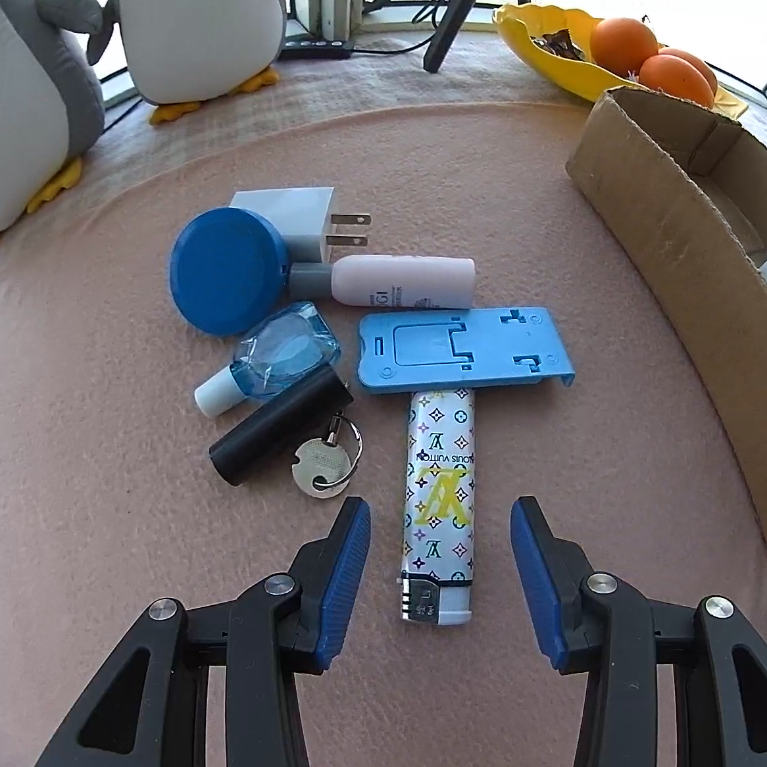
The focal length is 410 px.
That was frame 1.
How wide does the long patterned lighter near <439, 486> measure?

2.2 cm

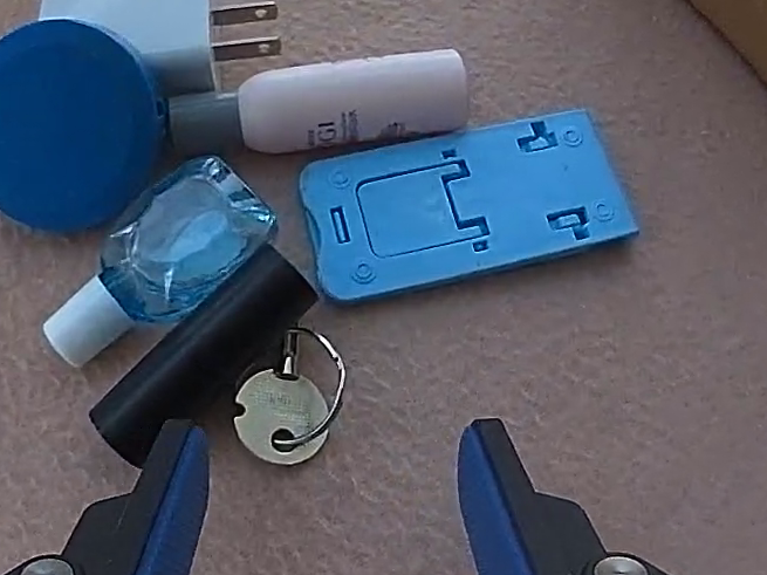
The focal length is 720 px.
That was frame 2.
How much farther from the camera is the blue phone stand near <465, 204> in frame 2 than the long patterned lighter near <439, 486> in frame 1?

3.8 cm

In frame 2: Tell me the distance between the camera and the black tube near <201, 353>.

13.9 cm

